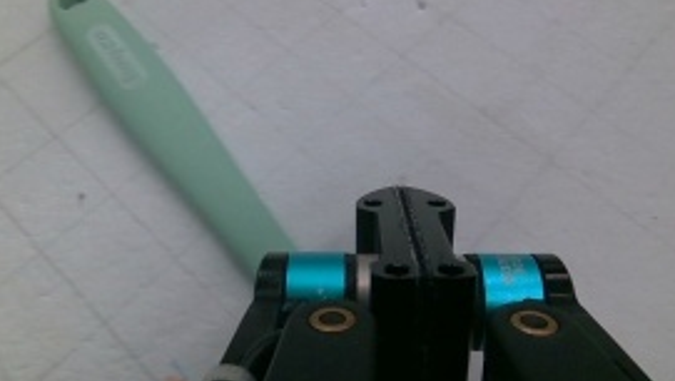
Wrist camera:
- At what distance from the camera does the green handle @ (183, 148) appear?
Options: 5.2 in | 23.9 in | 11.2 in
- 5.2 in
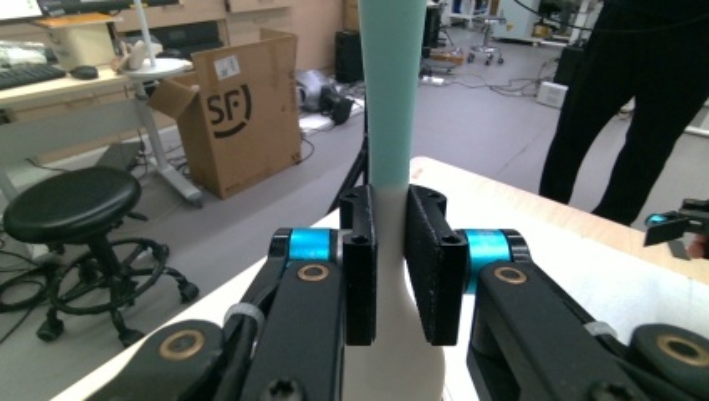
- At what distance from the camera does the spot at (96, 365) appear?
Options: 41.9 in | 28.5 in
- 41.9 in
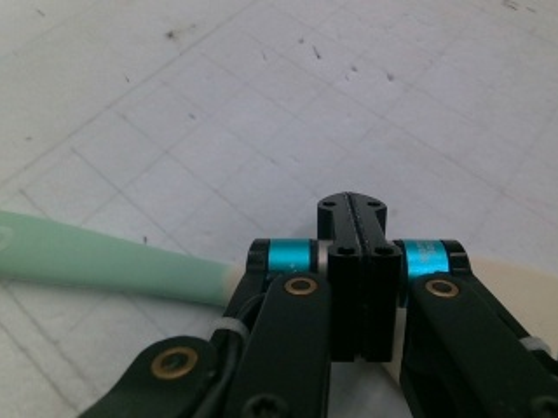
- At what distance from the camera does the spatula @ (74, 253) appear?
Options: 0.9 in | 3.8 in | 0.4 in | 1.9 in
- 3.8 in
